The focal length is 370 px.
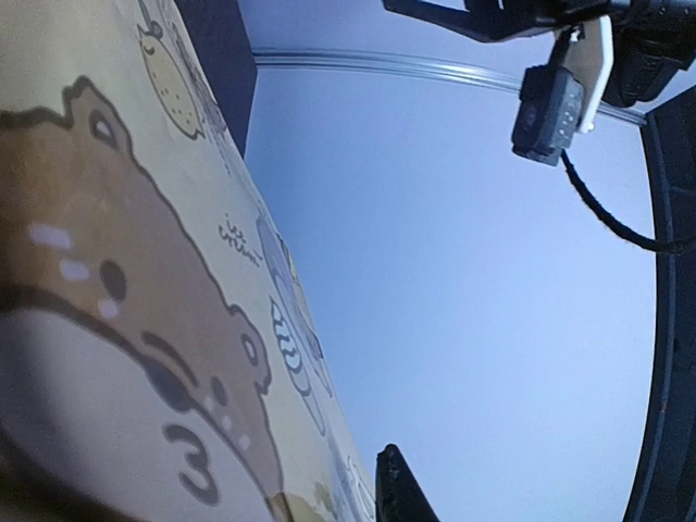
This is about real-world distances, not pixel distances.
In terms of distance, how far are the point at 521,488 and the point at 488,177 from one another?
64.9 cm

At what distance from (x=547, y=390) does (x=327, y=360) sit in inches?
17.48

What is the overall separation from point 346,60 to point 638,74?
0.579 meters

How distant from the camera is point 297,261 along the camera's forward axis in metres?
0.629

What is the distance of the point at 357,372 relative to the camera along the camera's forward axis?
2.030ft

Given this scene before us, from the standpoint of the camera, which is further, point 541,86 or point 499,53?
point 499,53

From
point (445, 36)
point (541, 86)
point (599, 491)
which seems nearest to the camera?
point (541, 86)

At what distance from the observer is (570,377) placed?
25.35 inches

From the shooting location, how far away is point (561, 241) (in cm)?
67.0

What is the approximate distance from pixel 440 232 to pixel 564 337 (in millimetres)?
341

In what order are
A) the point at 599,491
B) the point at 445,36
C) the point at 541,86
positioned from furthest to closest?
1. the point at 599,491
2. the point at 445,36
3. the point at 541,86

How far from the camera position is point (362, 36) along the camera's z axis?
1.966 feet

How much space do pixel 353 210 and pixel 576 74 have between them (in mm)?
499

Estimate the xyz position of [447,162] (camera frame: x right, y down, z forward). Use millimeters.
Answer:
(178, -182, 668)

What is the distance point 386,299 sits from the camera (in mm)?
635

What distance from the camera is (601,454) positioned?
627mm

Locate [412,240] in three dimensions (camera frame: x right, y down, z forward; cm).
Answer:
(10.5, -3.1, 64.9)

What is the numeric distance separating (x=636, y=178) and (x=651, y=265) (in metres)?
0.210

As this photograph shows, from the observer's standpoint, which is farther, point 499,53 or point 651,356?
point 651,356

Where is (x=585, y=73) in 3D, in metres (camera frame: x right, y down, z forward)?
(0.127, -0.101, 0.157)

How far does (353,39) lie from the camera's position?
61.0 centimetres

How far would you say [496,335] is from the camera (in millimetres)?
644
